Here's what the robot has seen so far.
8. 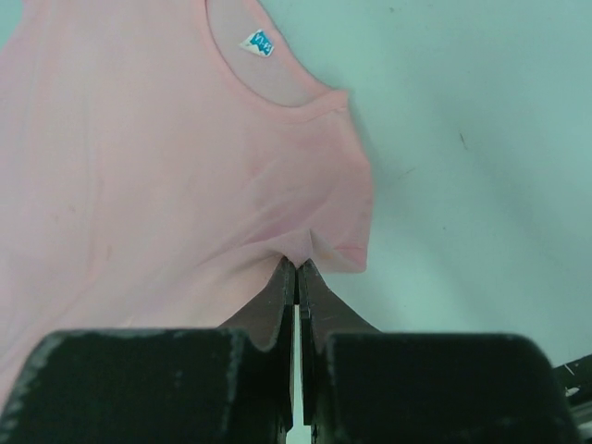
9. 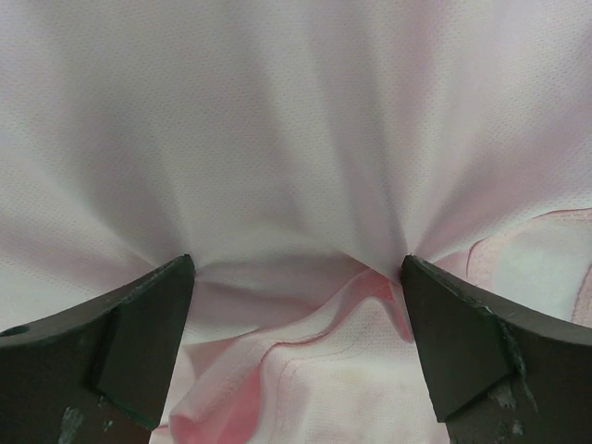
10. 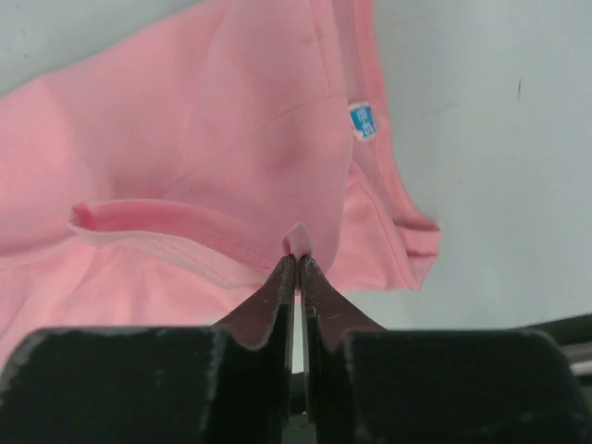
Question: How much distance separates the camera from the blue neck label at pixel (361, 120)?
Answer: Around 23.8cm

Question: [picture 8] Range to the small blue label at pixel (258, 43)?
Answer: Around 31.0cm

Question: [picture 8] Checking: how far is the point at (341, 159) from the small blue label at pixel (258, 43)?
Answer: Around 12.4cm

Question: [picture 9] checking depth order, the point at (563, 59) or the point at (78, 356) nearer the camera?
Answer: The point at (78, 356)

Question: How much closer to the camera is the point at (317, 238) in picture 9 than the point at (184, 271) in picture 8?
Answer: 19.6cm

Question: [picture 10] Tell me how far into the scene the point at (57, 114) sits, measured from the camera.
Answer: Around 25.7cm

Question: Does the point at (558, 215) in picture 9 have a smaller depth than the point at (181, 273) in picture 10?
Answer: Yes

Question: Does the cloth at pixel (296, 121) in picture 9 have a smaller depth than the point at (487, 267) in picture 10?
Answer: Yes

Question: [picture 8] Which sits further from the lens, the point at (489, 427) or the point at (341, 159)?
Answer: The point at (341, 159)

